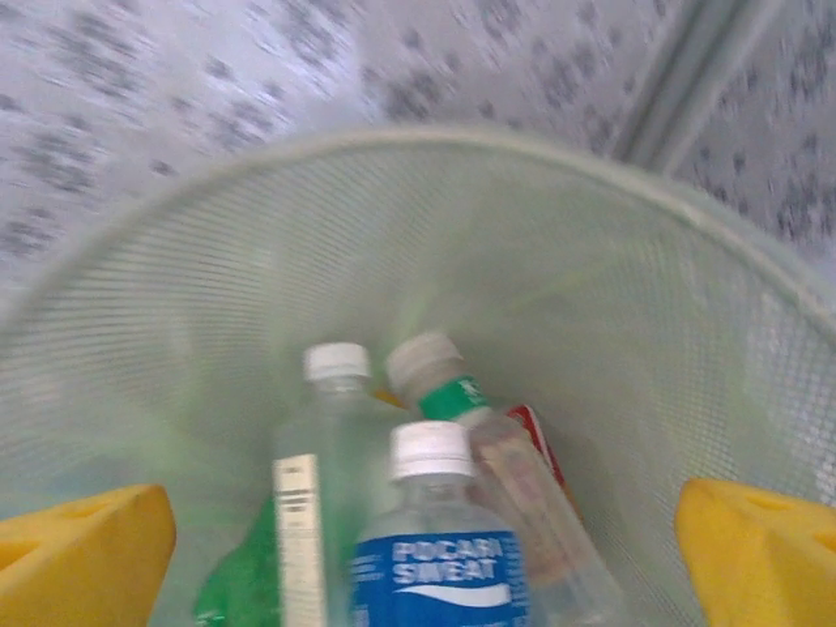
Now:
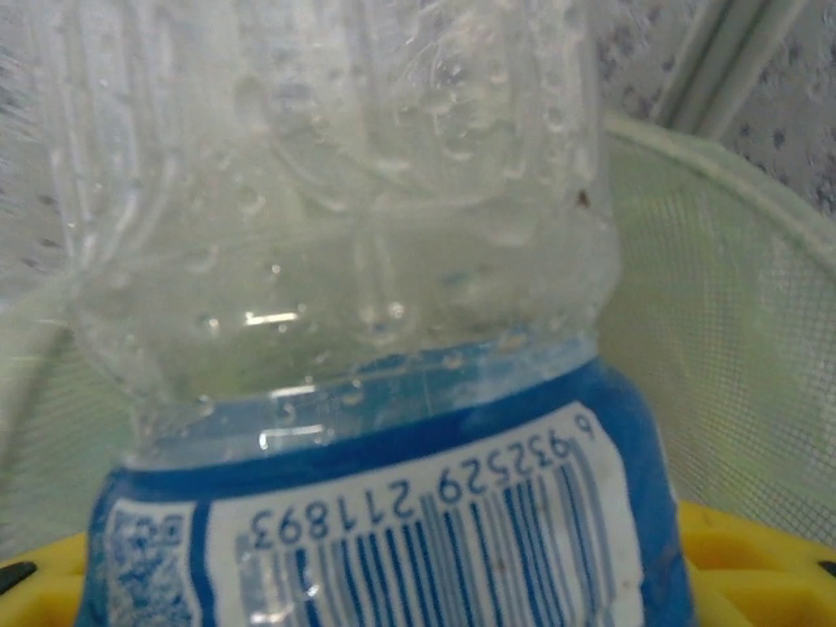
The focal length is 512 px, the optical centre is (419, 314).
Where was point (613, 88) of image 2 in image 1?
[575, 108]
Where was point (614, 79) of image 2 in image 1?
[576, 99]
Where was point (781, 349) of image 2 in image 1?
[771, 411]
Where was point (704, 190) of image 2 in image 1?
[687, 238]
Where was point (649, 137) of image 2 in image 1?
[628, 180]
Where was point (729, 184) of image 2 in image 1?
[714, 234]
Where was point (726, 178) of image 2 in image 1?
[712, 227]
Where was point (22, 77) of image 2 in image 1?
out of view
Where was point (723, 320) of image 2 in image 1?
[706, 375]
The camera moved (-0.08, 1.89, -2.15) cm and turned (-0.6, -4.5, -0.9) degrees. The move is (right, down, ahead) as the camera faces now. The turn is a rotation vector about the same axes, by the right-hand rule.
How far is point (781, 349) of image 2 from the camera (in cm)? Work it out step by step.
Same point in image 1: (771, 411)
Lens distortion: small
Corrected for the turn = (771, 411) rotated by (0.6, 4.5, 0.9) degrees = (831, 417)
Shift in y = 417 - 349 = 68 px
Pixels from centre = 417 - 314 = 103 px
Depth = (focal length * move down - pixels from centre * move ahead) / shift = (512 * 1.89 - 103 * (-2.15)) / 68 = (967.68 - (-221.45)) / 68 = 1189.13 / 68 = 17.5 cm
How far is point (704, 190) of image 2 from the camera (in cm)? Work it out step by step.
Same point in image 1: (687, 238)
Lens distortion: small
Corrected for the turn = (687, 238) rotated by (0.6, 4.5, 0.9) degrees = (742, 234)
Shift in y = 234 - 190 = 44 px
Pixels from centre = 234 - 314 = -80 px
Depth = (focal length * move down - pixels from centre * move ahead) / shift = (512 * 1.89 - (-80) * (-2.15)) / 44 = (967.68 - 172) / 44 = 795.68 / 44 = 18.1 cm
